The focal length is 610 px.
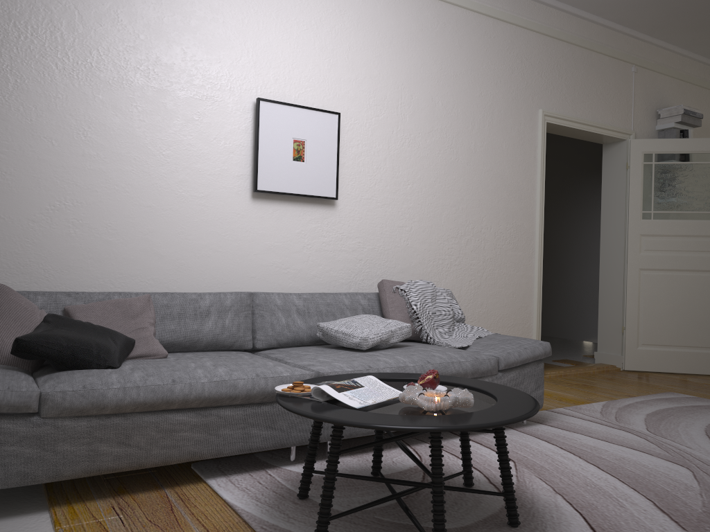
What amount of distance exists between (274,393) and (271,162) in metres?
1.67

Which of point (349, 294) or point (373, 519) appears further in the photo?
point (349, 294)

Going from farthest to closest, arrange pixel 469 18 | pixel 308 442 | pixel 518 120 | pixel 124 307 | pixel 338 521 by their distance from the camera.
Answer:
1. pixel 518 120
2. pixel 469 18
3. pixel 124 307
4. pixel 308 442
5. pixel 338 521

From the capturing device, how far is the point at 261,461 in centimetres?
277

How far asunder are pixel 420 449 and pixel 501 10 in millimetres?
3573

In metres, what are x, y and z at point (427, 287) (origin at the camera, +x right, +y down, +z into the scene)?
(0.31, 0.14, 3.95)

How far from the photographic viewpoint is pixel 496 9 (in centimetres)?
487

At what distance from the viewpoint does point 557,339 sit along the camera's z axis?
336 inches

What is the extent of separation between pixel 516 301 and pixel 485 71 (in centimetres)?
186

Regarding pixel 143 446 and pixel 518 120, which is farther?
pixel 518 120

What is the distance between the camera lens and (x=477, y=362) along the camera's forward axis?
10.7 ft

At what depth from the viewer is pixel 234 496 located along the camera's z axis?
2349 millimetres

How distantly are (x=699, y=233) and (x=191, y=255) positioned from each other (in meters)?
4.51

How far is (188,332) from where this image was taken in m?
3.18

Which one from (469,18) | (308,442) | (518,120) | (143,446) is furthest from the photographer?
(518,120)

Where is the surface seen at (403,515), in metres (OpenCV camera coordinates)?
(0.09, 0.90, 2.21)

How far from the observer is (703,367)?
18.3 ft

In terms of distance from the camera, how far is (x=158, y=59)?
3475 mm

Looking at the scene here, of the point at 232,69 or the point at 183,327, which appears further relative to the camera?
the point at 232,69

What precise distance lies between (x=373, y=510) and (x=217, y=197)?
7.07 feet

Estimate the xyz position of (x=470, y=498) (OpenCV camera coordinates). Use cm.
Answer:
(35, 90, 239)

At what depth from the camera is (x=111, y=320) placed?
294 centimetres

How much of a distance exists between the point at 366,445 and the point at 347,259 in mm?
2175
